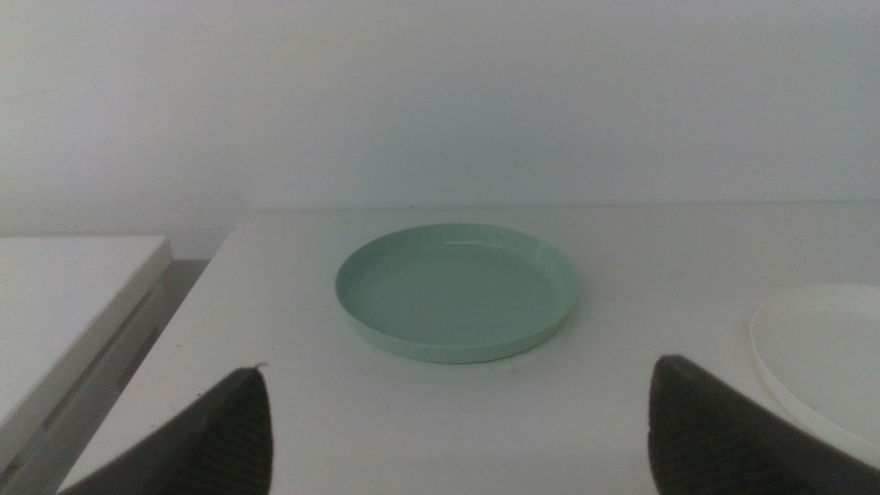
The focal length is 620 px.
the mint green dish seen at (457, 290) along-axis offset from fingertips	13 inches
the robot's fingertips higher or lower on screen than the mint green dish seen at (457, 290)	lower
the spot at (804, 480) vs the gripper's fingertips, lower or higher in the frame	lower
